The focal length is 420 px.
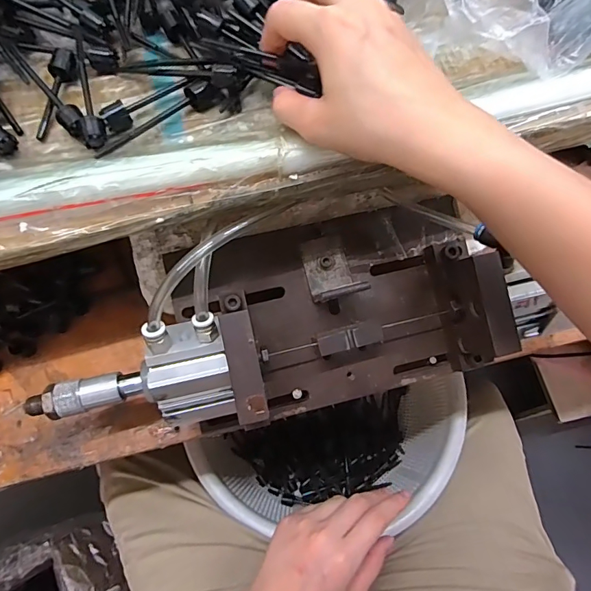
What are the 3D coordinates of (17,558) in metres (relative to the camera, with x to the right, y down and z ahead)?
(-0.350, 0.331, 0.530)

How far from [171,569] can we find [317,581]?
219mm

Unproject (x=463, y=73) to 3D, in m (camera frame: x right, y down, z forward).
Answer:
(0.119, -0.158, 0.300)

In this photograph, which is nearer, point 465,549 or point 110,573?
point 465,549

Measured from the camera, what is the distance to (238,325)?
26.5 centimetres

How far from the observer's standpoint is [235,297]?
1.019 ft

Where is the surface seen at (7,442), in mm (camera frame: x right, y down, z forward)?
(-230, 117, 335)

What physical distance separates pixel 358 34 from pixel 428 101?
0.047m

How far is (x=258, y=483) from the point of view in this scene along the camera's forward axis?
22.88 inches

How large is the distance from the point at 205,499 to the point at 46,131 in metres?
0.402

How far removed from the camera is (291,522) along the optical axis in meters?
0.336

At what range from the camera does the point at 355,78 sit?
8.18 inches

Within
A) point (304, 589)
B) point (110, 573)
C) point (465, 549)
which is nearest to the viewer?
point (304, 589)

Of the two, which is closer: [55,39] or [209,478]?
[55,39]

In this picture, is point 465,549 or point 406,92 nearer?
point 406,92

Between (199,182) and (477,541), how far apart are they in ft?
1.544

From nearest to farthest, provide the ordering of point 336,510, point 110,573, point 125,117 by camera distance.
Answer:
point 125,117 < point 336,510 < point 110,573

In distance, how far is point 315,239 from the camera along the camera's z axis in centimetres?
34.1

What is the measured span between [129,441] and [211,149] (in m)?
0.238

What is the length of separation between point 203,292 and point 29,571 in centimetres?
52.7

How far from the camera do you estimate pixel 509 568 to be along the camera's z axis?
16.96 inches

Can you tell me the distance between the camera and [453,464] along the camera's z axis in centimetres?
50.7

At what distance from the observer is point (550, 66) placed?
0.277 m
